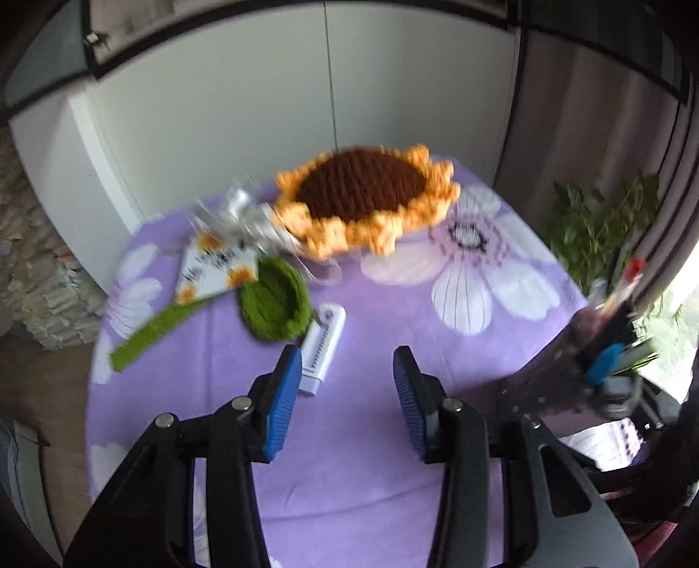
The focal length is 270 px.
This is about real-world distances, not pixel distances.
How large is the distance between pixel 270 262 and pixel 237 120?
1.406 ft

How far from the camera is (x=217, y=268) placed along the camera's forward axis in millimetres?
235

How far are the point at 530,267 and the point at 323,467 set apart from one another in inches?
11.57

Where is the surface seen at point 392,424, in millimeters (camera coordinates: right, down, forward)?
(30, 101, 175)

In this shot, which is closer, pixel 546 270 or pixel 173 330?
pixel 173 330

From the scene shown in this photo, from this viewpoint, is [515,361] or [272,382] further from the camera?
[515,361]

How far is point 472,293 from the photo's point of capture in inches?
9.61

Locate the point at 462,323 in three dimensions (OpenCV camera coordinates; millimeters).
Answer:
(101, 35, 225)

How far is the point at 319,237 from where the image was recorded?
22.4 cm

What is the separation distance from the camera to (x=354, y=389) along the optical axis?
19.4cm

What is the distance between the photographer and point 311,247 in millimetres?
224

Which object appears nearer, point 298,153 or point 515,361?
point 515,361

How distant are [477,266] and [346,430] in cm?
20.9

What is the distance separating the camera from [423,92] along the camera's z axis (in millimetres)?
508

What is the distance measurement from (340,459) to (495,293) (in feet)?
0.682

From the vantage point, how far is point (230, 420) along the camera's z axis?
67 millimetres

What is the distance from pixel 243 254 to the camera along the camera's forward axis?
240 millimetres

